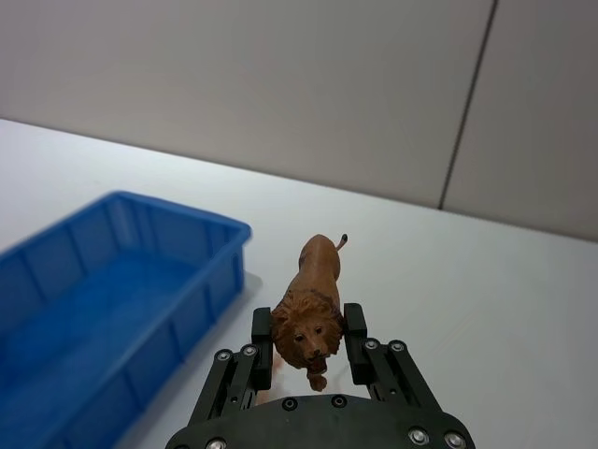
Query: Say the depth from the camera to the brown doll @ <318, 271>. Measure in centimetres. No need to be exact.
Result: 17 cm.
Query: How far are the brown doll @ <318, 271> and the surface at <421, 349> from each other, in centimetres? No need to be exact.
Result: 21 cm.
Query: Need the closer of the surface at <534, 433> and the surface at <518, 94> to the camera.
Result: The surface at <534, 433>.
